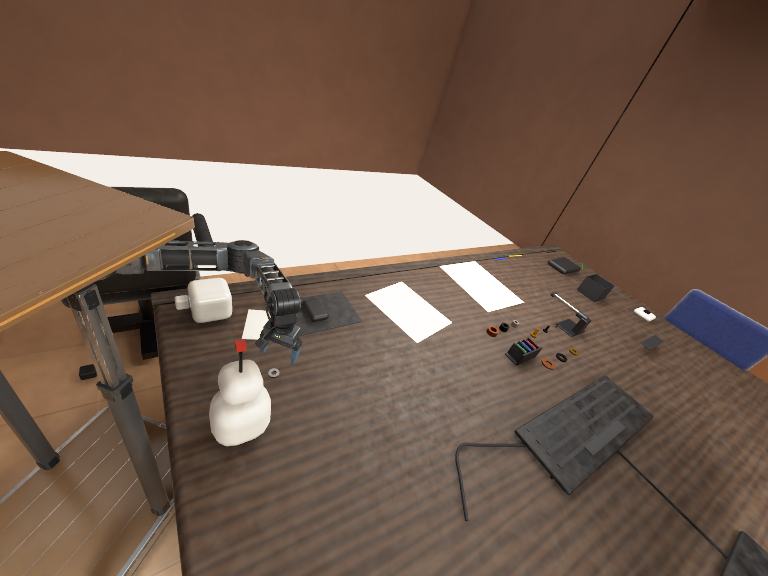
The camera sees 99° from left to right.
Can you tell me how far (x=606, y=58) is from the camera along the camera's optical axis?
3661mm

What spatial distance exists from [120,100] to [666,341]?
5.678 metres

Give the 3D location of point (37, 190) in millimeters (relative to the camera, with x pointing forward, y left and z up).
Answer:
(800, 849, 239)

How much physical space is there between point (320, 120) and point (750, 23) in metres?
4.624

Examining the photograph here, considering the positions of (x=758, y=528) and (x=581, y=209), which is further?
(x=581, y=209)

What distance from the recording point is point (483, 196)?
17.352 ft

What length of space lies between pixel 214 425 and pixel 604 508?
1339 mm

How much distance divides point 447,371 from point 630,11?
4456 millimetres

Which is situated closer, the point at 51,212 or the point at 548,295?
the point at 51,212

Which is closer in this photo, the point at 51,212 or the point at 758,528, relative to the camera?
the point at 51,212

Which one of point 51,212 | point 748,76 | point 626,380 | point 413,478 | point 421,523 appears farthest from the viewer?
point 748,76

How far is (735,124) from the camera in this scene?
2932mm

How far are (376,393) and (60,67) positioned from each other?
15.306 ft

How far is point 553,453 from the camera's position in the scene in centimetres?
125.4

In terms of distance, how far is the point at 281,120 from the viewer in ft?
15.299

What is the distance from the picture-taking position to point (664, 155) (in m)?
3.364

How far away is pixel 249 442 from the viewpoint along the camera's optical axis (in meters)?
1.033

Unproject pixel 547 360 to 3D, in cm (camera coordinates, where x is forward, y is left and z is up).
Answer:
(171.5, -85.9, -38.1)

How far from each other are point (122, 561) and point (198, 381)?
73.3 cm

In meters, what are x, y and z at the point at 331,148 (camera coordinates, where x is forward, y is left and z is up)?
(5.295, 0.851, 2.262)

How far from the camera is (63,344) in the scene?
6.331ft

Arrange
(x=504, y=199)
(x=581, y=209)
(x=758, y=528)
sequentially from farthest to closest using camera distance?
(x=504, y=199) → (x=581, y=209) → (x=758, y=528)

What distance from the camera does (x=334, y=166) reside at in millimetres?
5517
